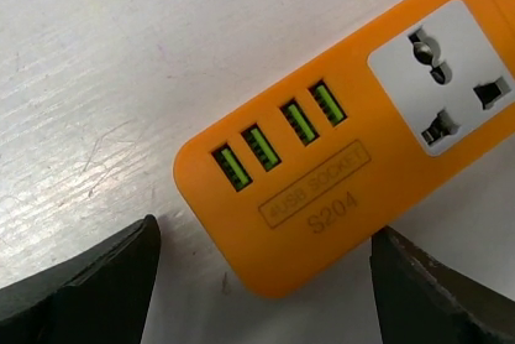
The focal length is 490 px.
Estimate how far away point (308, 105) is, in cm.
13.1
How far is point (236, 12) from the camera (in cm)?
16.0
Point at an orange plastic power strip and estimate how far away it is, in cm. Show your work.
Pixel: (280, 222)
Opposite edges: (384, 13), (479, 156)
Apparent size = sqrt((479 - 384)**2 + (156 - 13)**2) = 172 px
True size ~ 4.8 cm
Distance from the camera = focal length * true size / apparent size = 490 * 4.8 / 172 = 13.7 cm
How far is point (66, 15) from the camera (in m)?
0.154
